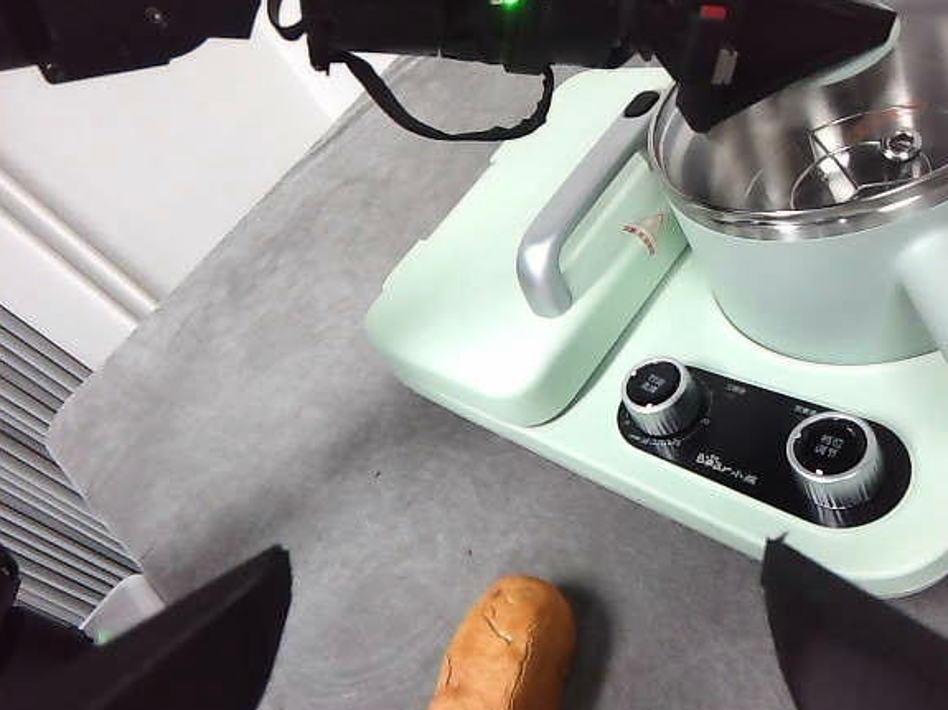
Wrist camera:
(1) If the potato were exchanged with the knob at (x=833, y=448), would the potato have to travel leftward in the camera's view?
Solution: no
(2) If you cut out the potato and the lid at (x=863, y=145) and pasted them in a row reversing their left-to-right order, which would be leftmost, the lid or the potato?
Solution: the lid
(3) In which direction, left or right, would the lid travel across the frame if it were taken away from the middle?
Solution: right
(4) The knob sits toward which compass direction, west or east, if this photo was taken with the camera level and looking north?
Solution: east
